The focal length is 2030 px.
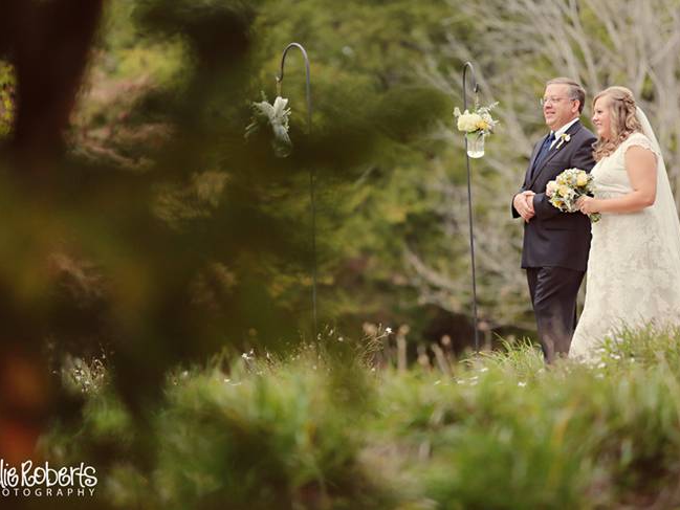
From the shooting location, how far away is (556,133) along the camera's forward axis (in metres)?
13.0

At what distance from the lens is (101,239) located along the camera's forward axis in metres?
3.06

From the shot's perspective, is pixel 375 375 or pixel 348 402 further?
pixel 375 375

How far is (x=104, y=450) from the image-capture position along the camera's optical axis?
3732mm

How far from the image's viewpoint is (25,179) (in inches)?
125

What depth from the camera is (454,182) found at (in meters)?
32.6

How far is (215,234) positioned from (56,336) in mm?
304

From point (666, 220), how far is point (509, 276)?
1618cm

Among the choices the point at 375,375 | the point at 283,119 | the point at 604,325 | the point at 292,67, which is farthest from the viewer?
the point at 292,67

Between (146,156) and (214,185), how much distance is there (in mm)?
128

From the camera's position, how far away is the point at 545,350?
12.6m

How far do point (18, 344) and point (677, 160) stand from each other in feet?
77.6

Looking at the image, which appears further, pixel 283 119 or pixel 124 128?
pixel 283 119

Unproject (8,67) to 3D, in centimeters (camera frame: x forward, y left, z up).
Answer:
(360, 59, 33)

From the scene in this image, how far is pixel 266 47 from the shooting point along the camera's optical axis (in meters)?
3.67

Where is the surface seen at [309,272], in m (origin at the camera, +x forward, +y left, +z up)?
(3.29, 0.05, -0.03)

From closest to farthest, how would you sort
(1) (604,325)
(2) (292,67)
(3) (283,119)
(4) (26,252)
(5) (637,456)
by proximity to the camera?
1. (4) (26,252)
2. (3) (283,119)
3. (5) (637,456)
4. (1) (604,325)
5. (2) (292,67)

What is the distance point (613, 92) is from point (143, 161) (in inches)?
352

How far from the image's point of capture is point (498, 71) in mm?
32148

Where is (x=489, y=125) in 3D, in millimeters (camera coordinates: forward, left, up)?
(14239, -1051, 911)

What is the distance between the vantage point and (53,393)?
3465 mm

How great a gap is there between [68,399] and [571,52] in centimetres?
2422

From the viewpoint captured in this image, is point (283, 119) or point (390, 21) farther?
point (390, 21)
